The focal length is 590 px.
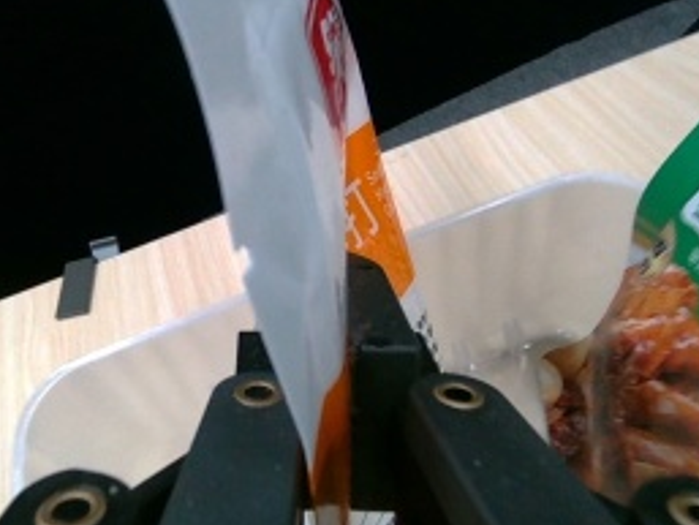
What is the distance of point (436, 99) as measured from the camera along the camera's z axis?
1165mm

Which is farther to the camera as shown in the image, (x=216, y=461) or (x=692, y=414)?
(x=692, y=414)

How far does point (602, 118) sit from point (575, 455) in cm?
22.1

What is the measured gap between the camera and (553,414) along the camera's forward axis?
0.855 feet

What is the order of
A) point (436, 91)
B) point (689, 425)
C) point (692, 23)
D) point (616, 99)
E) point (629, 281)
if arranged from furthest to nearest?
1. point (692, 23)
2. point (436, 91)
3. point (616, 99)
4. point (629, 281)
5. point (689, 425)

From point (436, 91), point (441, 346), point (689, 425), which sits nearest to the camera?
point (689, 425)

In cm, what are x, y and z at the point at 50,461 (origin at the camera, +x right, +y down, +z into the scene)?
(-10.6, 7.1, 19.6)

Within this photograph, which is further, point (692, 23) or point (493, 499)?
point (692, 23)

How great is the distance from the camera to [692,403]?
0.565ft

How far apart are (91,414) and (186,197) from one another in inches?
30.75

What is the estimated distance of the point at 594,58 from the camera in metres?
1.249

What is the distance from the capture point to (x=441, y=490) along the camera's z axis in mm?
64

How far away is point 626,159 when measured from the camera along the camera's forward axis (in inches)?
13.93

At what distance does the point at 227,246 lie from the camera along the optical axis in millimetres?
359

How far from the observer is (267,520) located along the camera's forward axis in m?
0.053

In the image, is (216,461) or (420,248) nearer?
(216,461)

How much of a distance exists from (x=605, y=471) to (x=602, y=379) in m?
0.031

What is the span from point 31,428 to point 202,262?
0.173m

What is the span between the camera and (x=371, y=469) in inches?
3.24

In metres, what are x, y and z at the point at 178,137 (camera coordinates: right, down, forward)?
(-0.259, -0.189, 0.861)

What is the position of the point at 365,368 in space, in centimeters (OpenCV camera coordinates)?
(0.2, 1.4, 8.0)

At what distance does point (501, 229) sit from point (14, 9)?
26.89 inches

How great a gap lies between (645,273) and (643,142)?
183mm
